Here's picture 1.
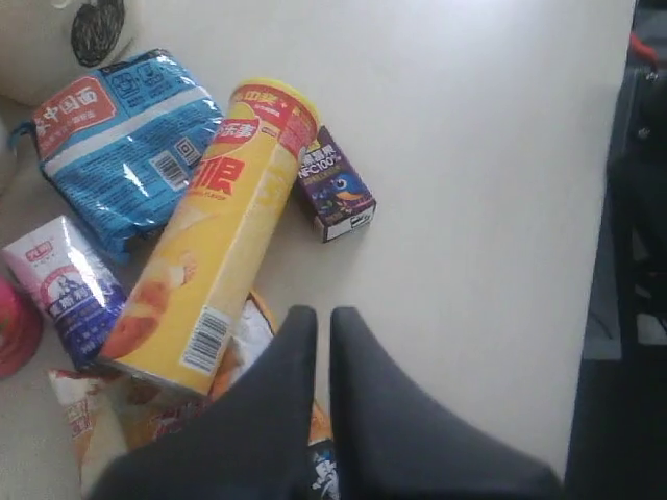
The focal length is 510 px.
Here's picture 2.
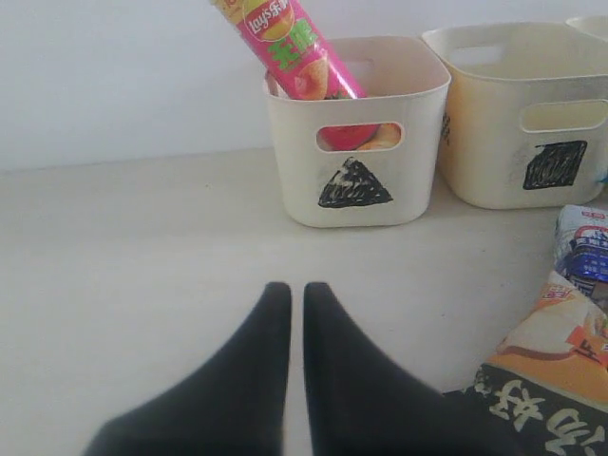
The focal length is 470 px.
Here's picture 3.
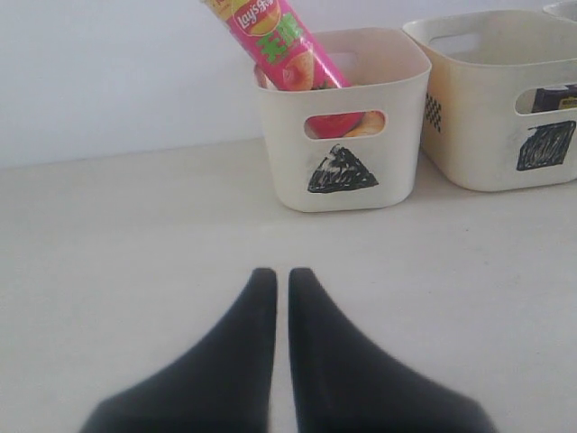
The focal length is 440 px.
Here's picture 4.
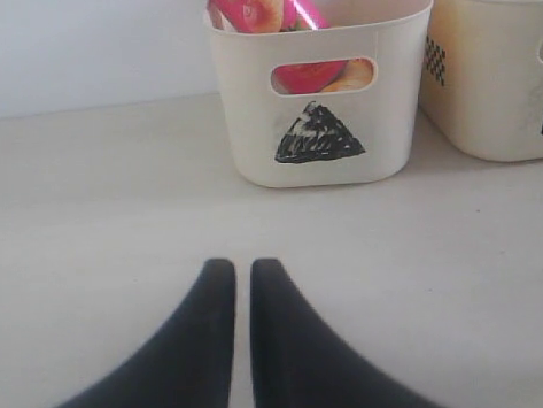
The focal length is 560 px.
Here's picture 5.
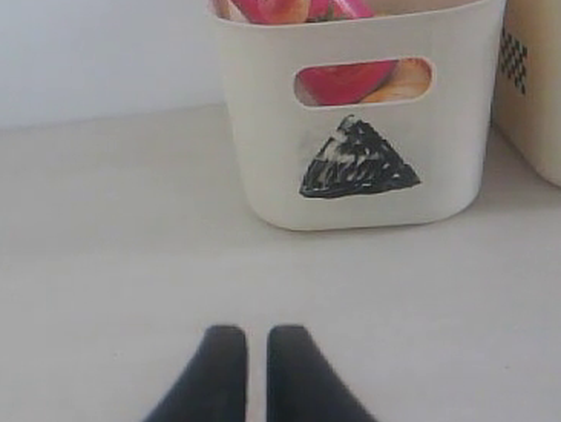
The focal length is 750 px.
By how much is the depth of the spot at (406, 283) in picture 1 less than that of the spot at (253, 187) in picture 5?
6.8 cm

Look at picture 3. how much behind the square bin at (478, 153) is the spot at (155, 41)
around 14.3 cm

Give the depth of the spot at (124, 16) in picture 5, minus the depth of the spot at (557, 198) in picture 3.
16.4 cm

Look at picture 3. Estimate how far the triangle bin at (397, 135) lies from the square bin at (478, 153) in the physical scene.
around 9.3 cm

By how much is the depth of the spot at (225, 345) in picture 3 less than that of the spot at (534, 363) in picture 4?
25.2 cm

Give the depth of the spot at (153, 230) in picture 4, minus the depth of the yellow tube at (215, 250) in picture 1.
14.4 cm

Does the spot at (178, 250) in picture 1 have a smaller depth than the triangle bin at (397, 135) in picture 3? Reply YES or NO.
YES

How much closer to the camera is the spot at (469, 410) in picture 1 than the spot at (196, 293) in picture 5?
7.2 cm

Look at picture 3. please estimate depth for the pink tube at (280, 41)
around 45.7 cm

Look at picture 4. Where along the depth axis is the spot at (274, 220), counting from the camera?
around 45.3 cm

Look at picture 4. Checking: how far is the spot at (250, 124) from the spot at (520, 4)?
around 20.8 cm

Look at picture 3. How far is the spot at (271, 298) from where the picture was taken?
around 9.5 cm

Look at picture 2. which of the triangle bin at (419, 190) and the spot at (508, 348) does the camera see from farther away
the triangle bin at (419, 190)

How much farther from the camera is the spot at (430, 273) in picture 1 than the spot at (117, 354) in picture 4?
6.0 cm

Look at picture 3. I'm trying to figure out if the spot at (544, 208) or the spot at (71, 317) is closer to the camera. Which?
the spot at (71, 317)

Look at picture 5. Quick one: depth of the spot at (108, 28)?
around 63.0 cm

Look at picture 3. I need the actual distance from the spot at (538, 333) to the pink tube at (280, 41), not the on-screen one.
around 34.6 cm

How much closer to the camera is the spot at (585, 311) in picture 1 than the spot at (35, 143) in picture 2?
24.7 cm

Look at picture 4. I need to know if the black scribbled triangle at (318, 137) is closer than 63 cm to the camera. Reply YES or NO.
YES

